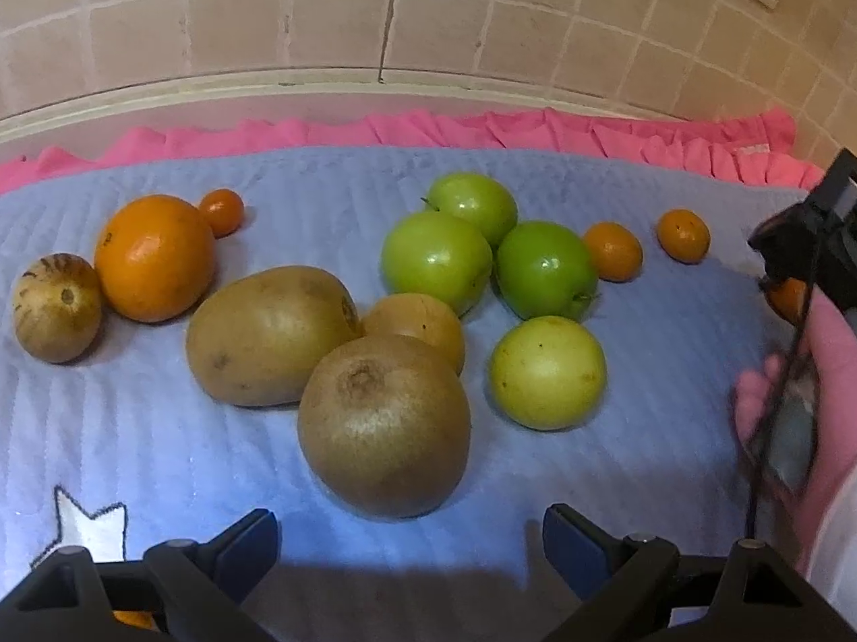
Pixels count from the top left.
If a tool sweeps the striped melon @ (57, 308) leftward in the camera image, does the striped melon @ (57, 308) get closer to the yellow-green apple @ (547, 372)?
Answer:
no
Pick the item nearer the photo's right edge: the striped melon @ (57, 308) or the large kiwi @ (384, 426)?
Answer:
the large kiwi
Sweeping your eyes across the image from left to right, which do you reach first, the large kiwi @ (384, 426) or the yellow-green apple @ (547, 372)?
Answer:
the large kiwi
